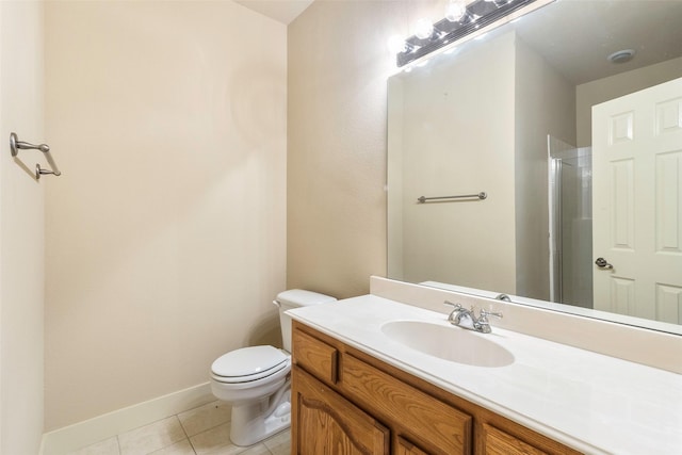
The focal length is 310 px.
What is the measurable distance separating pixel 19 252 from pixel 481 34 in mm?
1868

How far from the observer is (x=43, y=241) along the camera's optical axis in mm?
1488

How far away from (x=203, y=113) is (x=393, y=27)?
1.25 metres

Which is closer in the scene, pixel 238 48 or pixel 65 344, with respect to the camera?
pixel 65 344

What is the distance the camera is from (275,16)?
7.18 ft

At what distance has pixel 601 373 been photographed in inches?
30.6

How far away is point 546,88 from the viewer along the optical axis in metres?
1.12

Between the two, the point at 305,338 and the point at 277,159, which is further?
the point at 277,159

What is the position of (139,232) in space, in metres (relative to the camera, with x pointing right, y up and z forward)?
(-1.15, -0.03, 1.76)

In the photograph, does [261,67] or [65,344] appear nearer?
[65,344]

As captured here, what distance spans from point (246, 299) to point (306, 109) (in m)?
1.39

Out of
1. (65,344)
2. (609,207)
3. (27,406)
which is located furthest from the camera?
(65,344)

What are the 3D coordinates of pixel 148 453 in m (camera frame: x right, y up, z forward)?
(-0.98, -1.15, 1.56)

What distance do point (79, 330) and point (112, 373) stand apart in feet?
0.99

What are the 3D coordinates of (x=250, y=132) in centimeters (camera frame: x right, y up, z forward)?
(-63, 67, 216)

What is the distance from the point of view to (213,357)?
2.03m

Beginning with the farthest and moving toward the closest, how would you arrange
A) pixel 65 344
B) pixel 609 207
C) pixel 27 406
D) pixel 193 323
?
1. pixel 193 323
2. pixel 65 344
3. pixel 27 406
4. pixel 609 207

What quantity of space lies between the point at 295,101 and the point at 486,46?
1.36m

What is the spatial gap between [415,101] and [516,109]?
1.57 feet

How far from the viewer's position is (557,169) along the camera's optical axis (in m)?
1.06

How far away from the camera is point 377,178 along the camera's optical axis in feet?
5.43

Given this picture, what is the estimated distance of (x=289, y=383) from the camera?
182 centimetres

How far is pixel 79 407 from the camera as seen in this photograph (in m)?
1.62
